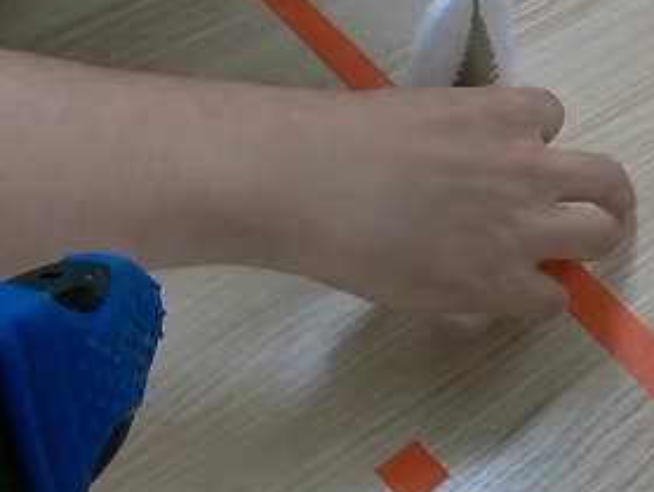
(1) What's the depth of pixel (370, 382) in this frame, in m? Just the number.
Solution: 0.363
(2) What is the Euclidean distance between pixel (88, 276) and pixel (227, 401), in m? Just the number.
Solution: 0.265
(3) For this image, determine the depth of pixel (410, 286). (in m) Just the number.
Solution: 0.311
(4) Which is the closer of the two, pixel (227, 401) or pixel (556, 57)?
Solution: pixel (227, 401)
